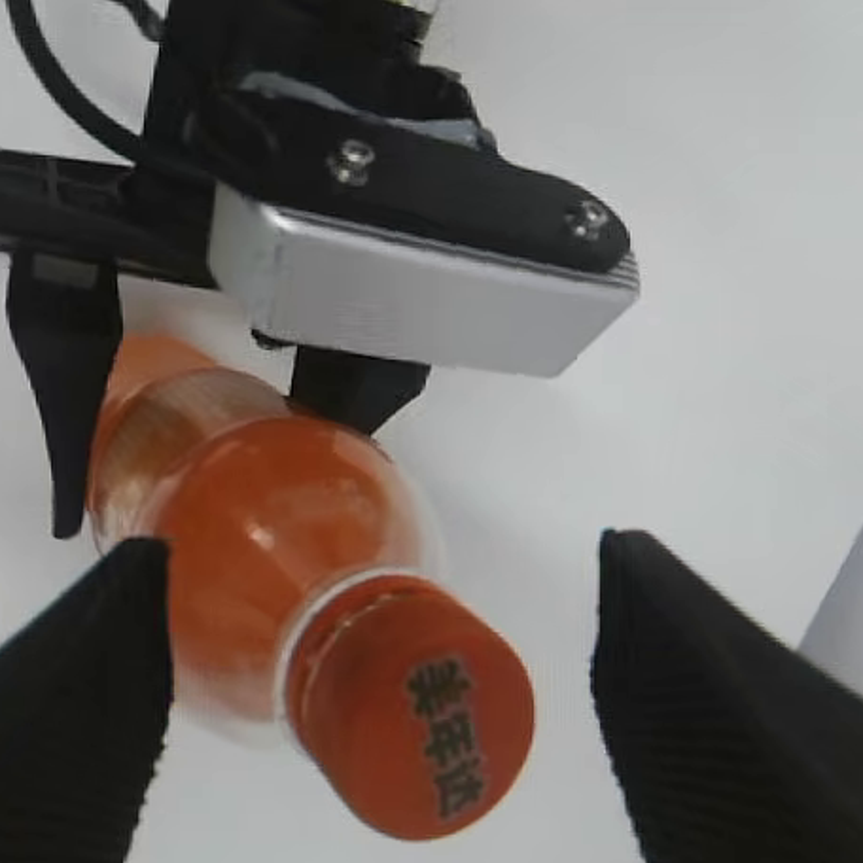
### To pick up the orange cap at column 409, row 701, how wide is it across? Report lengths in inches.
1.3 inches

